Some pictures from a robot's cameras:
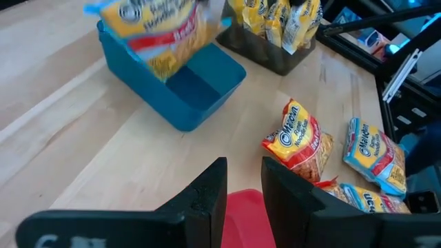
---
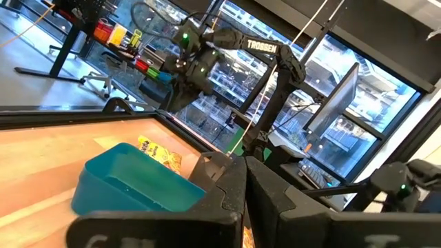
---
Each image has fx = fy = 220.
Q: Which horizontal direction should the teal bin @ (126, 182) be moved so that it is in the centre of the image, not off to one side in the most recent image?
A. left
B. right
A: B
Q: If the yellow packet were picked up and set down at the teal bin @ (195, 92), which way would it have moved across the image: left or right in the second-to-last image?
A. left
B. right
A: A
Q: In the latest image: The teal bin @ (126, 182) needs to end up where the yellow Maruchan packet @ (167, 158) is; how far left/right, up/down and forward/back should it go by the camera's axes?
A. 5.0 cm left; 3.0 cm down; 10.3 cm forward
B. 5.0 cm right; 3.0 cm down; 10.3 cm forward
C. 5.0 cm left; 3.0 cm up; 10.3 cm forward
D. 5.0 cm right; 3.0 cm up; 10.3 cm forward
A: D
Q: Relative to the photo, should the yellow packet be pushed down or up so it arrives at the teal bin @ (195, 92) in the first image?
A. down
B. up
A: A
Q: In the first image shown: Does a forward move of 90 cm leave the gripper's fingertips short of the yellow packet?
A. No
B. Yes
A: A
